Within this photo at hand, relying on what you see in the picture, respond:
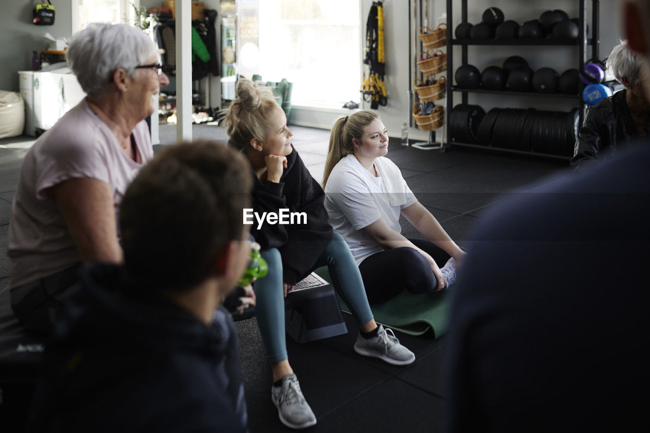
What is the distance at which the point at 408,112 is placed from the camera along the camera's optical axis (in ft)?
25.7

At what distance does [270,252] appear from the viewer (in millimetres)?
2172

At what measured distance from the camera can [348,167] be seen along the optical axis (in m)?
2.70

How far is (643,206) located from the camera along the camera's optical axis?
17.4 inches

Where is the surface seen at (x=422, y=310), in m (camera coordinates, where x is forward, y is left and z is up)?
(2.74, -0.44, -0.42)

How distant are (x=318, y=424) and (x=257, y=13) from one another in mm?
7993

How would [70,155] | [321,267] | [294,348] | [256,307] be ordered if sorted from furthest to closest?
[321,267] > [294,348] > [256,307] > [70,155]

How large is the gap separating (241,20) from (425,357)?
7408mm

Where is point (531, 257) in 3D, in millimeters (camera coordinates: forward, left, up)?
(473, -160, -32)

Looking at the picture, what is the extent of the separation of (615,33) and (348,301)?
5.16 m

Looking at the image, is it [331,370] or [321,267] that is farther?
[321,267]

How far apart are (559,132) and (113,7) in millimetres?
7348

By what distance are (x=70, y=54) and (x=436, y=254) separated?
184 cm

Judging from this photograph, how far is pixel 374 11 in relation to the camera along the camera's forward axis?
7.70 metres

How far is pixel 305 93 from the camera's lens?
9.46 metres

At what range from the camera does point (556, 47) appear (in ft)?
21.1

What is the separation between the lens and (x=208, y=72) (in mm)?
10070

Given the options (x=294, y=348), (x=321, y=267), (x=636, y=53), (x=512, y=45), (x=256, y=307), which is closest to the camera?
(x=636, y=53)

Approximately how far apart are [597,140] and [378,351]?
136cm

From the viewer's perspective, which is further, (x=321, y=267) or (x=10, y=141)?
(x=10, y=141)

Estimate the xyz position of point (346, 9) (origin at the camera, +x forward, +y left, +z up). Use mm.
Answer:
(8617, -296, 2912)

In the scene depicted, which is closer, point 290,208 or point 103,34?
point 103,34

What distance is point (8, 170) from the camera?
6008 mm
